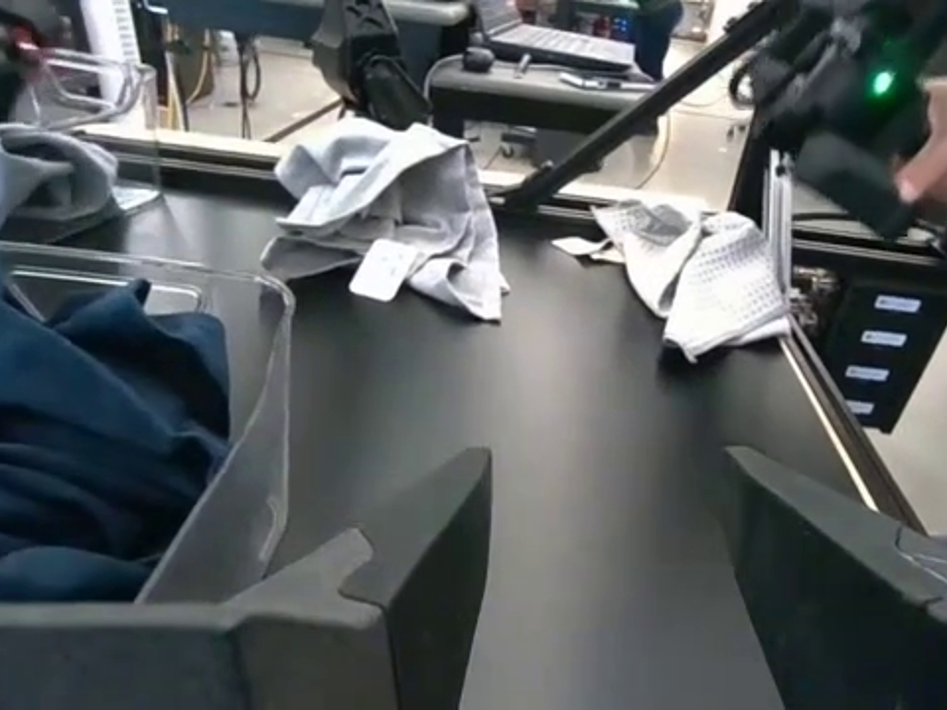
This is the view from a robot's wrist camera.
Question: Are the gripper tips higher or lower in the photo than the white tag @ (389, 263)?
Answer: lower

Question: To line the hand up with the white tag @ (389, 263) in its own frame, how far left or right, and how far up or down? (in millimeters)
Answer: left 132 mm, down 39 mm

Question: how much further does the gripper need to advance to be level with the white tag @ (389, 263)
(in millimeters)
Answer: 380 mm

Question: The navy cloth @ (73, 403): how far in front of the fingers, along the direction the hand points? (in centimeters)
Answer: 7.7 cm

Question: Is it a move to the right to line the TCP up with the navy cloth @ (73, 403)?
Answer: no

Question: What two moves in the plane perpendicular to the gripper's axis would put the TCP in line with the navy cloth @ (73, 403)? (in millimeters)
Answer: left 153 mm, down 21 mm

